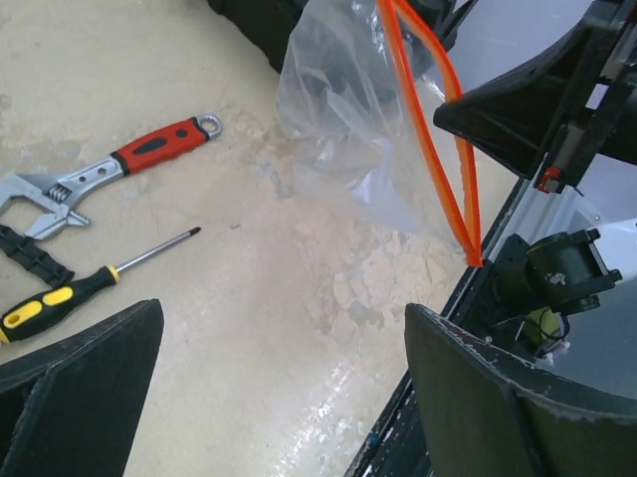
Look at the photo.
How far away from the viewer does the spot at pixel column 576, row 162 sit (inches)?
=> 9.5in
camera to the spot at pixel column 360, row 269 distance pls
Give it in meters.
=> 0.525m
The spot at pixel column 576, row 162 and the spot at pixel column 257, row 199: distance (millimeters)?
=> 341mm
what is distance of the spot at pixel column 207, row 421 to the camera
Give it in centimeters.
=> 39.2cm
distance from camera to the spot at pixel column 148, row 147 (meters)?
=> 0.458m
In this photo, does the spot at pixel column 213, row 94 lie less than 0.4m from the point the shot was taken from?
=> no
